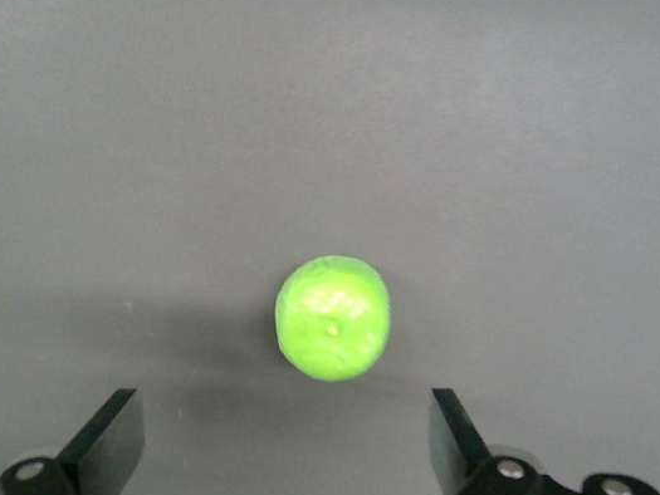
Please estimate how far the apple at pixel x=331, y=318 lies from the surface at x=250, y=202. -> 10.7 cm
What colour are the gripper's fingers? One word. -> Black
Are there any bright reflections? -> Yes, there are bright highlights on the top of the round object.
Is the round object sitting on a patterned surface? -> No, the surface under it is plain, with no pattern.
